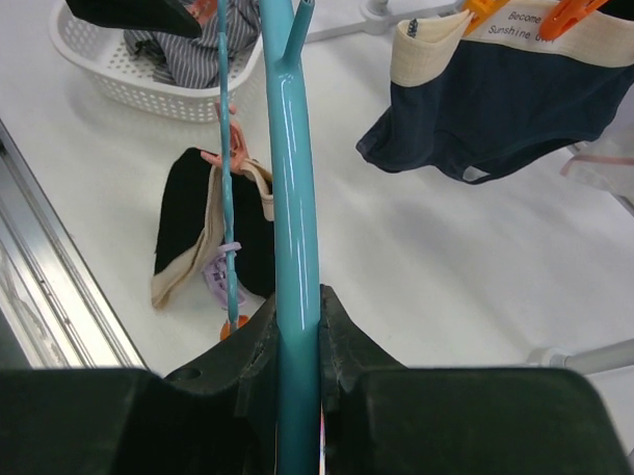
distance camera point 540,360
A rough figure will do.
49 centimetres
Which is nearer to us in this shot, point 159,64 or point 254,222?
point 254,222
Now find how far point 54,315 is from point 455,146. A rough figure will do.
45 centimetres
